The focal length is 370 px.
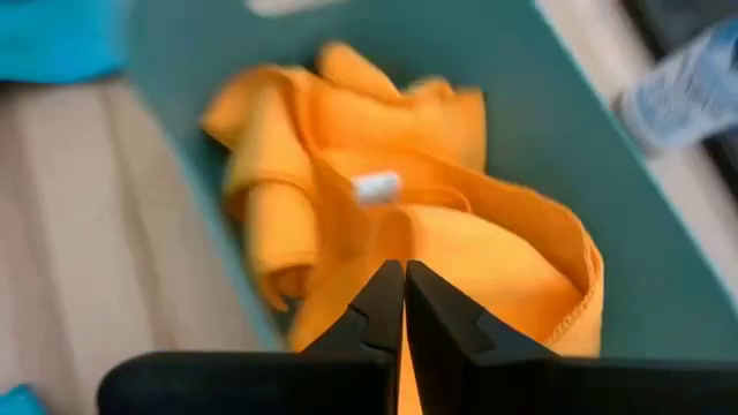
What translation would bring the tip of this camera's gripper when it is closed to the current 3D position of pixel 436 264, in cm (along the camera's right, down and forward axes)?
(1.6, 0.4, 4.4)

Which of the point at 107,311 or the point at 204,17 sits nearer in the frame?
the point at 204,17

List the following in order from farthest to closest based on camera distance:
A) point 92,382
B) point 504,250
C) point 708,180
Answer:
1. point 708,180
2. point 92,382
3. point 504,250

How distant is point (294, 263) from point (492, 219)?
0.335ft

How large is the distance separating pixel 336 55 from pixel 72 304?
0.654ft

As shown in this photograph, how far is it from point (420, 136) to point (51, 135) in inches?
8.54

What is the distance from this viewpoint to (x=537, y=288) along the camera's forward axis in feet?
0.556

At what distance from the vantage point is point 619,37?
0.383 meters

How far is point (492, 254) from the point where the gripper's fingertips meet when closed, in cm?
7.0

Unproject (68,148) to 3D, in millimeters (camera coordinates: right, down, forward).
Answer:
(-180, -36, 220)

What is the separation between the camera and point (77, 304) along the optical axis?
7.84 inches

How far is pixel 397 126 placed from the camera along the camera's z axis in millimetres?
193

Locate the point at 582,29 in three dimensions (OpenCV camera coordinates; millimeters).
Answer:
(213, -181, 372)

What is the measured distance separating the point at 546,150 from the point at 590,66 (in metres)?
0.216

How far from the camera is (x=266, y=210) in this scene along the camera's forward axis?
17.9 centimetres

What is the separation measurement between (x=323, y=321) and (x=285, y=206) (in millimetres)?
56

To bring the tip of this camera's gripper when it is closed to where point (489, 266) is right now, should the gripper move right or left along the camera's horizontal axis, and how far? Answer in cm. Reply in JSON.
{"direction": "right", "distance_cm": 4.1}

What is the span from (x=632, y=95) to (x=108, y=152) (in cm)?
41.4

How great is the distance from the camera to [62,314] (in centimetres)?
19.6

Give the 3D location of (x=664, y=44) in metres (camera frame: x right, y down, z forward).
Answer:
(0.300, -0.169, 0.377)

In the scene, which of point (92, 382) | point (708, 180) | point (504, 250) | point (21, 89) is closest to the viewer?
point (504, 250)

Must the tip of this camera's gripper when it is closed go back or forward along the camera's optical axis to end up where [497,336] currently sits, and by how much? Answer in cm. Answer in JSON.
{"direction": "back", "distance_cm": 4.6}

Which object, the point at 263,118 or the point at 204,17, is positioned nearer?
the point at 204,17

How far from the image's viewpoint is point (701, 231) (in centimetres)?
34.0

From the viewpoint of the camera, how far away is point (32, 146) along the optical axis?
0.215 m

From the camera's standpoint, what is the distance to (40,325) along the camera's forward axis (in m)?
0.192
